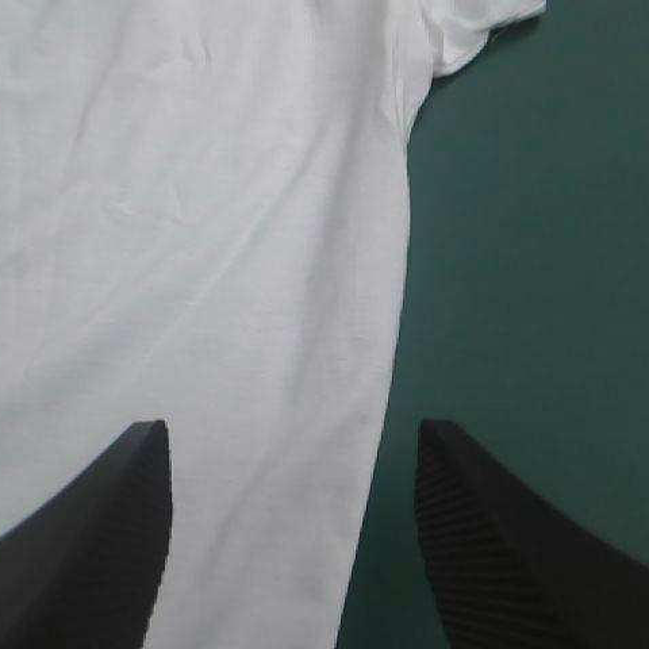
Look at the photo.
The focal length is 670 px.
(1) Does the robot need to move its hand up or down, as its camera sees things, to point at the T-shirt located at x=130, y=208?
Solution: Up
(2) What distance along the pointing axis separates the jaws from the T-shirt? Roughly is fine.
Solution: 154 millimeters
